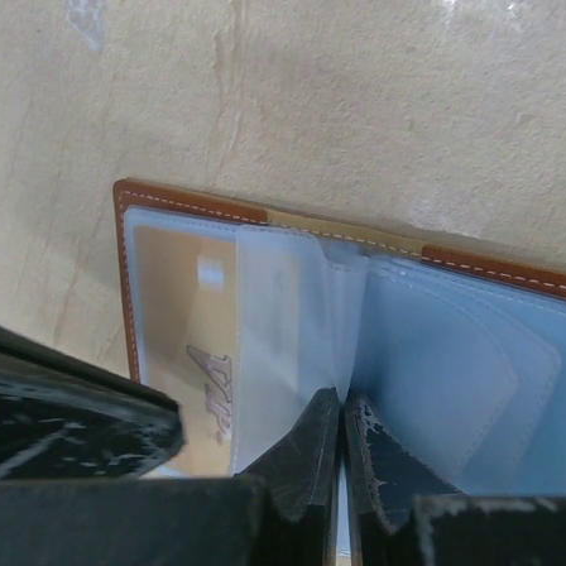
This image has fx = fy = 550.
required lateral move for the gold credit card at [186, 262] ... Left
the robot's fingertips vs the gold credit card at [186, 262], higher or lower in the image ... Lower
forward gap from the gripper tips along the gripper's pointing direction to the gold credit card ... 0.04 m
